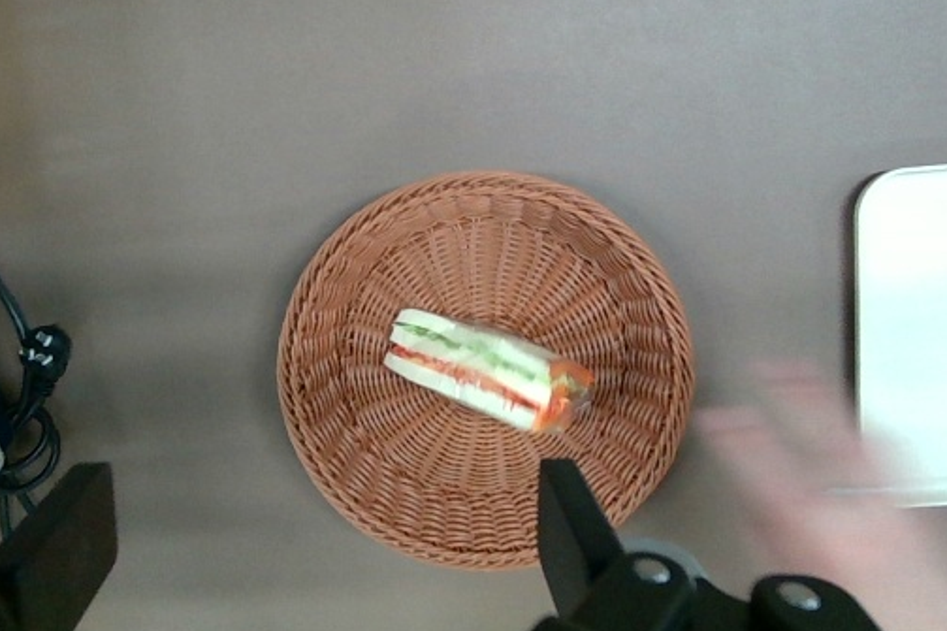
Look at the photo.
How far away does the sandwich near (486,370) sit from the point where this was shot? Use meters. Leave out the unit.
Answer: 0.48
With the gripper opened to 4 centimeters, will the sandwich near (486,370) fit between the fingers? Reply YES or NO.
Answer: NO
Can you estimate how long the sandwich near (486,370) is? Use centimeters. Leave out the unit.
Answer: 14
